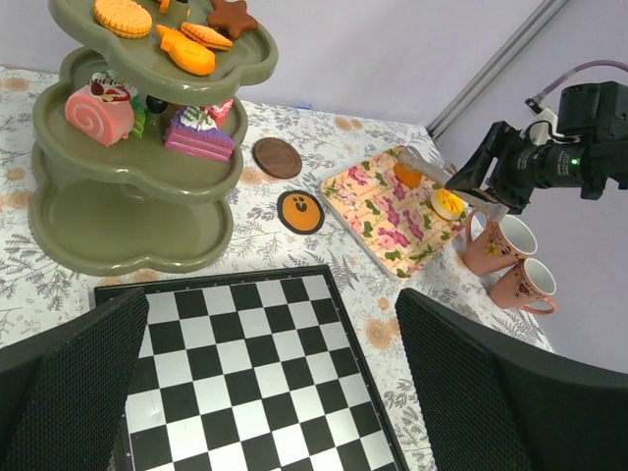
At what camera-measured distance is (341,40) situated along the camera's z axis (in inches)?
29.06

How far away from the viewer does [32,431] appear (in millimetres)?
72

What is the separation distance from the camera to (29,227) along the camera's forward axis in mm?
455

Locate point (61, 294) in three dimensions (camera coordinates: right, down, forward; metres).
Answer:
(-0.277, 0.065, 0.438)

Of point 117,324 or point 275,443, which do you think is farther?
point 275,443

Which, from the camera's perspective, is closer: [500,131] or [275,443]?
[275,443]

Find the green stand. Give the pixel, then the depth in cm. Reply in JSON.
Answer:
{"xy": [117, 246], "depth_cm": 49.0}

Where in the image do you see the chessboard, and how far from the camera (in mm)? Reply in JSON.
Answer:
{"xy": [254, 364], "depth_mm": 480}

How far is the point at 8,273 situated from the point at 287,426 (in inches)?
13.60

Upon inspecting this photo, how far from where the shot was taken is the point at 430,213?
2.718 feet

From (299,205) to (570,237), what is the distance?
0.528 meters

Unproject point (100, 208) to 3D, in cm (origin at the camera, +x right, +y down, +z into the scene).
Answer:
(-26.8, -3.4, 50.8)

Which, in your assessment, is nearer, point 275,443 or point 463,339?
point 463,339

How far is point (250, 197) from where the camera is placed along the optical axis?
645 mm

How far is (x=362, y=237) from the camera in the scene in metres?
0.698

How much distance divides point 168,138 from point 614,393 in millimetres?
442

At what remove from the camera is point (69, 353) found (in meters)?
0.086

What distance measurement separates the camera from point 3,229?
1.462ft

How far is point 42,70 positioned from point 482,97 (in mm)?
855
